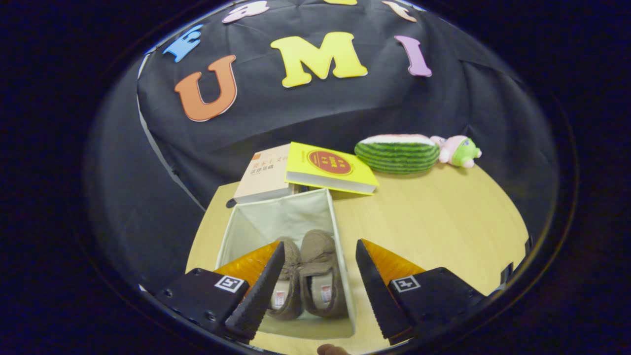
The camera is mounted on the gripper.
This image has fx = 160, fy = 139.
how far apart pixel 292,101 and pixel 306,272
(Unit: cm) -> 64.1 cm
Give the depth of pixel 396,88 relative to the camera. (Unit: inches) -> 20.9 in
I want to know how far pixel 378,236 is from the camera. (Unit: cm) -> 33.2 cm
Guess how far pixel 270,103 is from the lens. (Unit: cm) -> 54.5 cm
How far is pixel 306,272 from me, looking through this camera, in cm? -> 25.5 cm
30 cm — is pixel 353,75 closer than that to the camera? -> No
